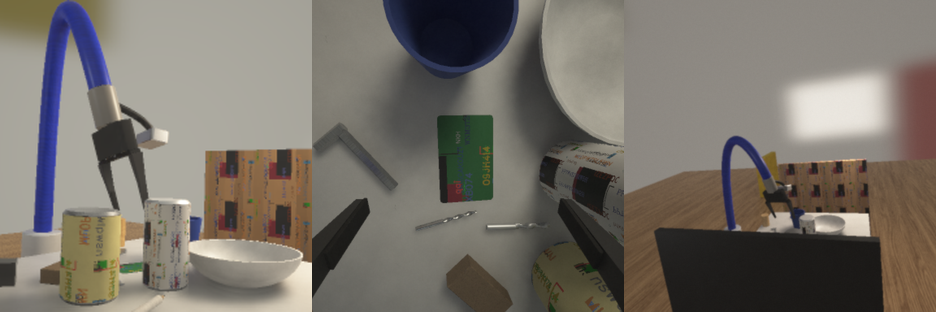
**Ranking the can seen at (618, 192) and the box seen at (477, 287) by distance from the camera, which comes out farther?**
the box

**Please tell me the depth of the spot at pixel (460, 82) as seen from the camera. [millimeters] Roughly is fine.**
around 202 mm

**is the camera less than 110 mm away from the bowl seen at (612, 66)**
nope

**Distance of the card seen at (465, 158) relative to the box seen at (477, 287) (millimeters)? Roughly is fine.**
around 128 mm

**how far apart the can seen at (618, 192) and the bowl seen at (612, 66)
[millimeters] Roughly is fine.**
around 153 mm

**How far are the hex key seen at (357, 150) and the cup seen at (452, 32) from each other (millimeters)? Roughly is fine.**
around 134 mm

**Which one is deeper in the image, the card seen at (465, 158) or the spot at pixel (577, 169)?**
the card seen at (465, 158)

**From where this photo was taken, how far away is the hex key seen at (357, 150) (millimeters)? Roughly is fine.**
around 189 mm

